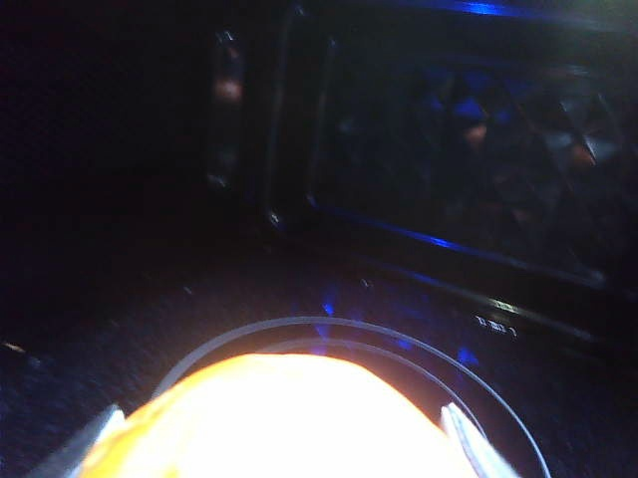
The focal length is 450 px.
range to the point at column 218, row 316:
253 mm
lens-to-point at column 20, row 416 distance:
167 mm
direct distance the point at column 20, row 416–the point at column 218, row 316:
104 mm
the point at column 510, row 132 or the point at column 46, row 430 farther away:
The point at column 510, row 132
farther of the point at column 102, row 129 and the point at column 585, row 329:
The point at column 585, row 329
